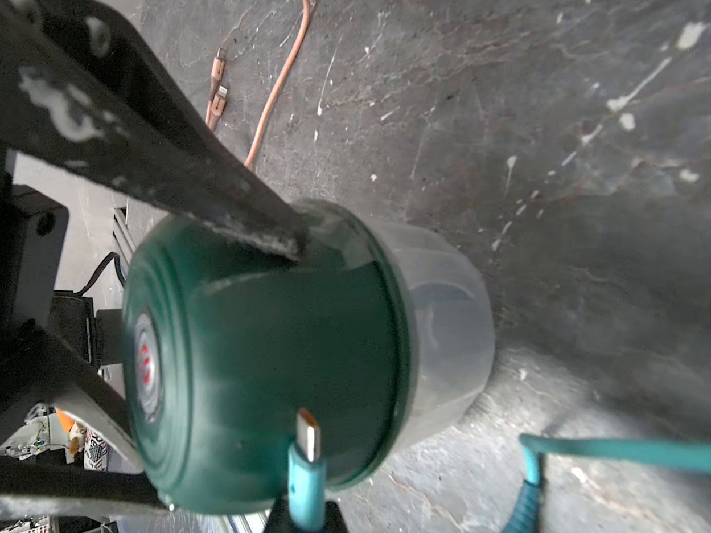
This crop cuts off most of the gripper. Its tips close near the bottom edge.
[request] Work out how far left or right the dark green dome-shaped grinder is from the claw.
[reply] left 1.2 cm
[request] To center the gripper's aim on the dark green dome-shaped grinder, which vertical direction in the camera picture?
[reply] up
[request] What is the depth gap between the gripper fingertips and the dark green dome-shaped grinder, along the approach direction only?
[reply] about 0.8 cm
